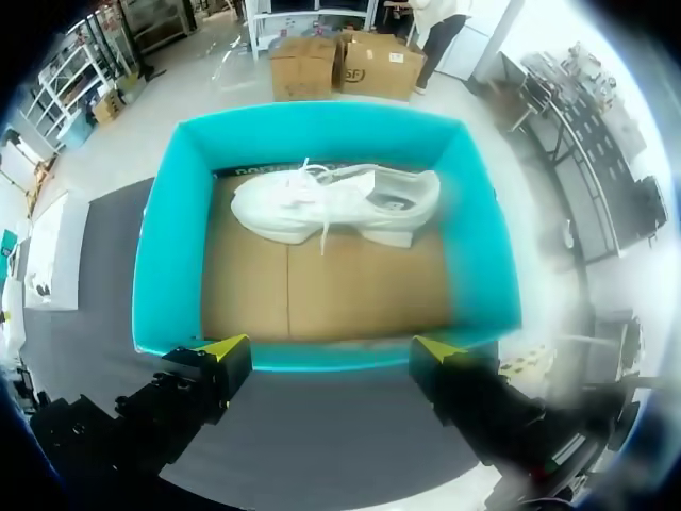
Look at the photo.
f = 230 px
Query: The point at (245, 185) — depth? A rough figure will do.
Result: 12 in
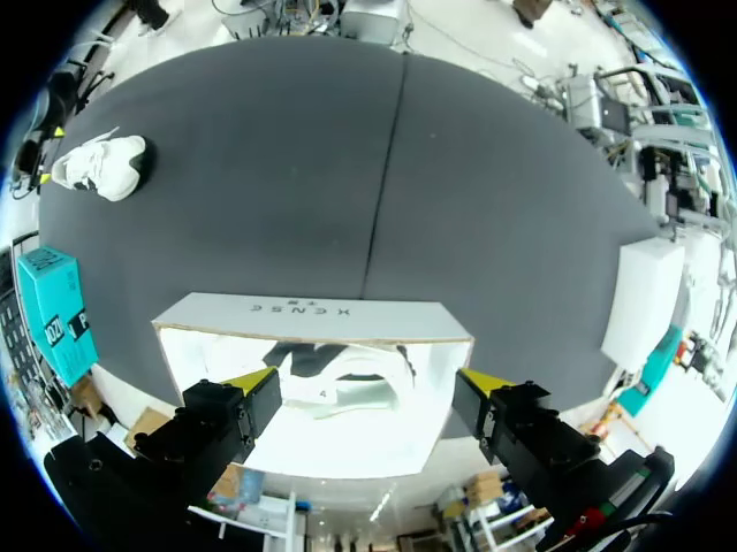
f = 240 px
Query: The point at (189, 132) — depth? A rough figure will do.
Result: 9 in
